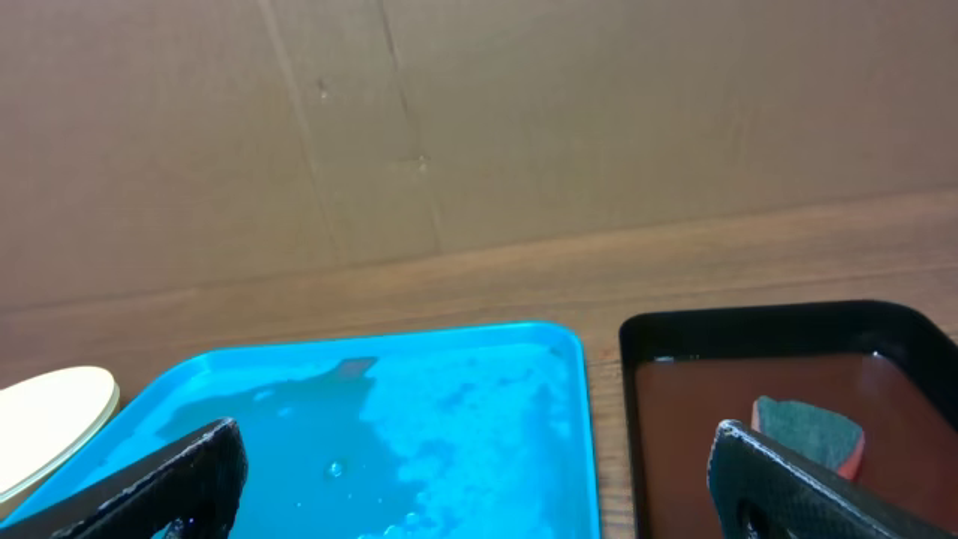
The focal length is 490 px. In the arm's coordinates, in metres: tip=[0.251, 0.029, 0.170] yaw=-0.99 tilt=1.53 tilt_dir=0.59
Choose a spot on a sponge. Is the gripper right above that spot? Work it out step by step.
Sponge: at (810, 428)
Spot straight below the gripper: below the image
Error right in the image: about 0.154 m
Error up in the image: about 0.127 m
Image right, in the arm's axes = (cos(yaw), sin(yaw)) = (cos(-0.99), sin(-0.99)) = (0.549, -0.836)
Image up, in the arm's axes = (-sin(yaw), cos(yaw)) = (0.836, 0.549)
Move = error right * image right + error up * image up = 0.154 * (0.549, -0.836) + 0.127 * (0.836, 0.549) = (0.191, -0.059) m
Target = tip + move = (0.251, 0.029) + (0.191, -0.059) = (0.442, -0.030) m
Length of the move = sqrt(0.191^2 + (-0.059)^2) = 0.200 m
Lined up (within 0.02 m)? 0.200 >= 0.02, so no
